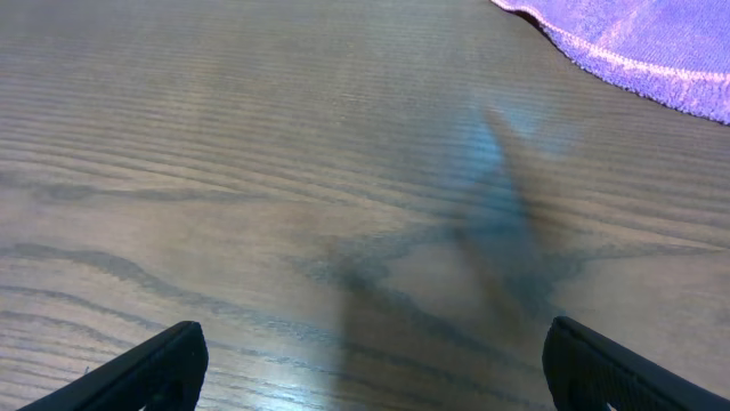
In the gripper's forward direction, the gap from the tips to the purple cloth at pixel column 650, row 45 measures 19.7 cm.
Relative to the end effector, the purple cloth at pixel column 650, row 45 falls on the right.
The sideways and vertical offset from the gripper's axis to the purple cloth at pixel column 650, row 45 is 18.9 cm to the right and 6.1 cm up.
